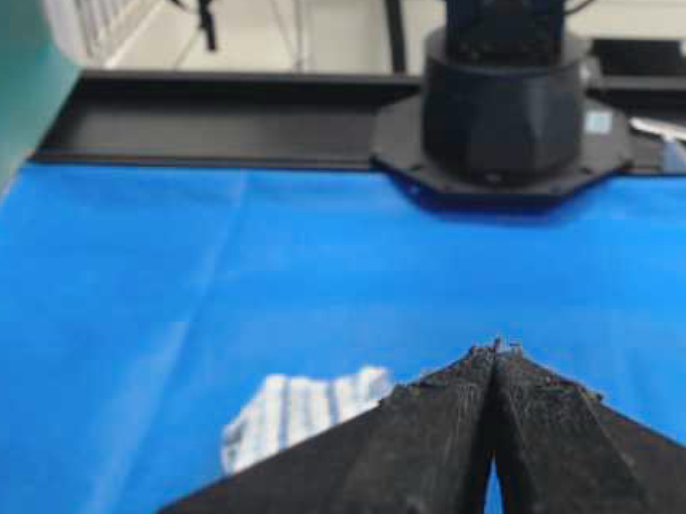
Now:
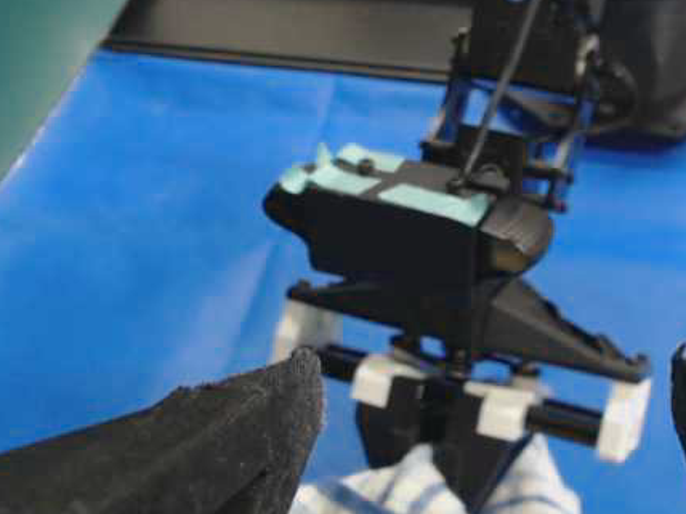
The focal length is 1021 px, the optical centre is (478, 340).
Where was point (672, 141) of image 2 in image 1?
[555, 202]
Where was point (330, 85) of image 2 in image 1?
[244, 179]
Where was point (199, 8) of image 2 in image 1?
[120, 127]
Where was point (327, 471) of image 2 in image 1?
hidden
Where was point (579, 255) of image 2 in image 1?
[475, 299]
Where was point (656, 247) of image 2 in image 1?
[543, 288]
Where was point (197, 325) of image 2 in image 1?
[128, 381]
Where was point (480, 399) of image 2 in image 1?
moved
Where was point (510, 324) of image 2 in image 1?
moved
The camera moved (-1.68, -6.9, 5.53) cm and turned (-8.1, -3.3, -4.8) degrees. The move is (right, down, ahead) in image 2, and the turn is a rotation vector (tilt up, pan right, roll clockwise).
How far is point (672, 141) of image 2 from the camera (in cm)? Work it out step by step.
Match in image 1: (555, 202)
Lens distortion: small
With the camera's turn undone = (555, 202) rotated by (8.1, 3.3, 4.8) degrees = (636, 60)
Disparity in y = 60 − 141 = -81 px
Pixels from centre = 60 − 340 = -280 px
Depth = (focal length × move down − pixels from centre × move ahead) / disparity = (1021 × (-6.9) − (-280) × 5.53) / (-81) = (-7044.9 − (-1548.4)) / (-81) = -5496.5 / (-81) = 67.9 cm
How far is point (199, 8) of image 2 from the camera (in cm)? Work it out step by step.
Match in image 1: (120, 127)
Lens distortion: small
With the camera's turn undone = (120, 127) rotated by (8.1, 3.3, 4.8) degrees = (197, -52)
Disparity in y = -52 − 8 = -60 px
Pixels from centre = -52 − 340 = -392 px
Depth = (focal length × move down − pixels from centre × move ahead) / disparity = (1021 × (-6.9) − (-392) × 5.53) / (-60) = (-7044.9 − (-2167.76)) / (-60) = -4877.14 / (-60) = 81.3 cm
